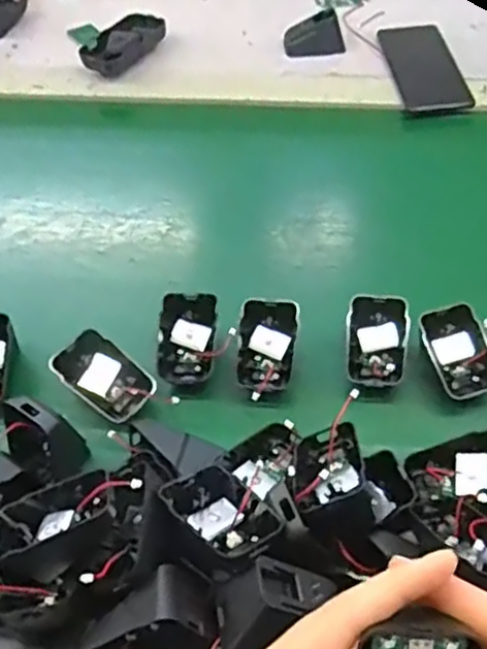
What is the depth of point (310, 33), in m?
0.77
